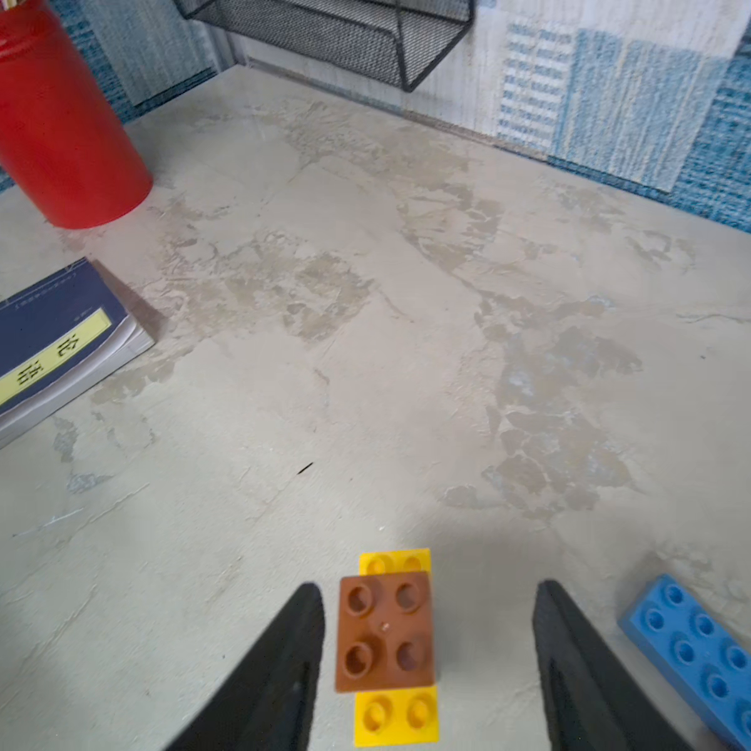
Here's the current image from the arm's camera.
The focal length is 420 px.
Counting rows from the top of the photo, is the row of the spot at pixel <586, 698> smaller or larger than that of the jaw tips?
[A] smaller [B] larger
[B]
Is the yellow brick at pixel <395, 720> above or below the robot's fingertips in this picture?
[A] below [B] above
[A]
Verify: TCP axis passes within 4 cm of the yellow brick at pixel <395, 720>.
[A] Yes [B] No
[B]
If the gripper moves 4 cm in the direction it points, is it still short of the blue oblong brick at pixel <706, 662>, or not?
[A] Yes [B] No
[A]
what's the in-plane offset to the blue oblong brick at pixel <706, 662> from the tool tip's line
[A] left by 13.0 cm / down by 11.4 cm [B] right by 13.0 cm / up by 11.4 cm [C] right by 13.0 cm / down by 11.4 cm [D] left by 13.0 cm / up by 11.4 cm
[C]
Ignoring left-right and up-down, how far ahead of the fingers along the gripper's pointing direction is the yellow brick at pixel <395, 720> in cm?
2.0 cm.
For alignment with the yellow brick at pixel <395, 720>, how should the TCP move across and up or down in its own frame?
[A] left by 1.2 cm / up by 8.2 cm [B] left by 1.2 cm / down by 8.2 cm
[B]
